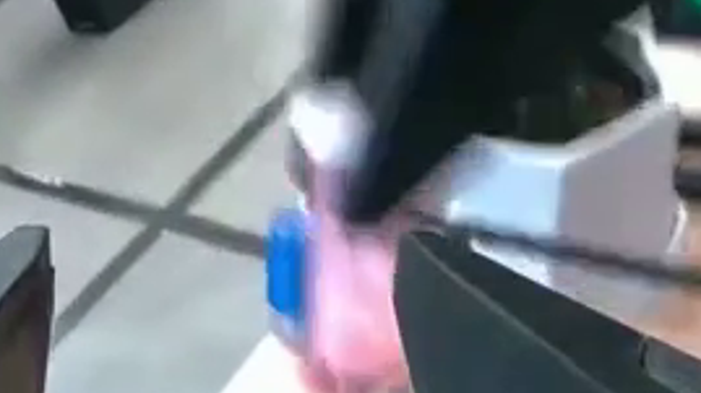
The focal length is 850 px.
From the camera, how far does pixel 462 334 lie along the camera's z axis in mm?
93

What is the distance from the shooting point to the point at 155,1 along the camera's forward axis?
3.316 m

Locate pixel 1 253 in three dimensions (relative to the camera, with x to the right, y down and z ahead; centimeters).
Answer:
(-3.9, 0.7, 9.1)

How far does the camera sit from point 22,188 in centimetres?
245.9

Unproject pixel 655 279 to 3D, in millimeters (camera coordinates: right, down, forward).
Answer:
(115, 31, 366)

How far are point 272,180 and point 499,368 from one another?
212.1cm

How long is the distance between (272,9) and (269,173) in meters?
0.965

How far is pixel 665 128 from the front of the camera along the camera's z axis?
0.499m

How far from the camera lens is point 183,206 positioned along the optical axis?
219.4cm

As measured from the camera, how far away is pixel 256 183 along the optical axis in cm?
220.1

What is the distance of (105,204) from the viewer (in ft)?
7.527

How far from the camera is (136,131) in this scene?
2.550 meters

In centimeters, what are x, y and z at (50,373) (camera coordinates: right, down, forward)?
(-67.0, 40.2, 183.5)

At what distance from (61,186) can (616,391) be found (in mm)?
2504

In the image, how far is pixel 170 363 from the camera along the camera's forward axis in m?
1.786

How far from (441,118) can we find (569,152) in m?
0.315
